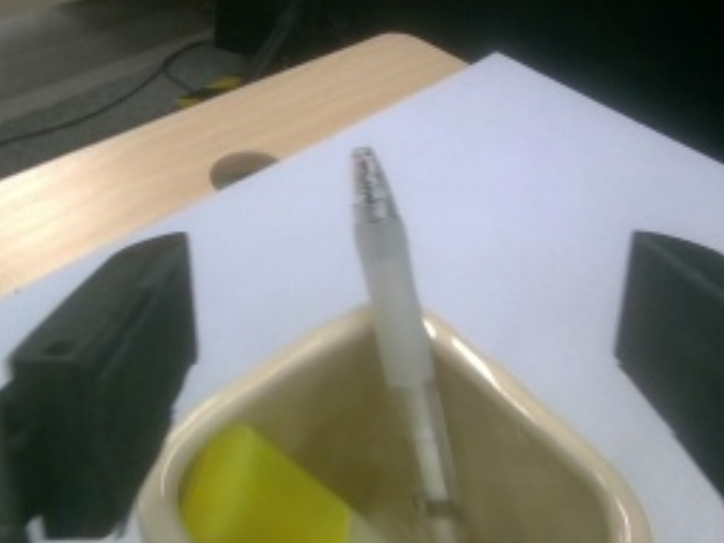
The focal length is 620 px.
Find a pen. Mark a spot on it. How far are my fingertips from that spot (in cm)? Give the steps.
Where the fingertips would meet: pixel (400, 273), depth ≈ 11.4 cm
Pen: pixel (403, 343), depth ≈ 14.4 cm
Forward = object depth - fingertip depth = 14.4 - 11.4 = 3.0 cm
Right of the fingertips ≈ 0.3 cm
Down from the fingertips ≈ 1.9 cm
Distance = √(forward² + right² + down²) = √(3.0² + 0.3² + 1.9²) = 3.6 cm
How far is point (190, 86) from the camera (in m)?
1.620
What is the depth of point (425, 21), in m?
1.175
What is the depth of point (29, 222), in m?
0.330
